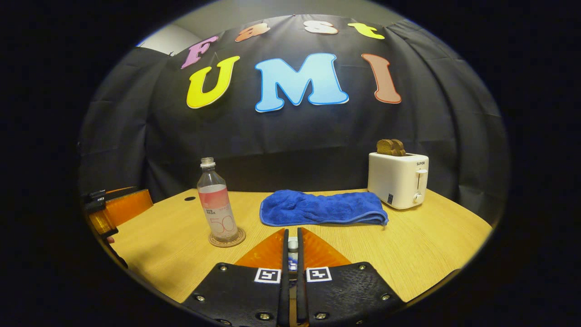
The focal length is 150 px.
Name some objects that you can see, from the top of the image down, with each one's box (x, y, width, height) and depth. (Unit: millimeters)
- blue letter M: [255, 53, 94, 59], 514 mm
- yellow letter U: [187, 56, 53, 53], 553 mm
- white toaster: [368, 152, 60, 57], 317 mm
- clear plastic bottle: [197, 157, 41, 85], 242 mm
- blue towel: [260, 190, 128, 36], 412 mm
- round coaster: [208, 227, 38, 21], 293 mm

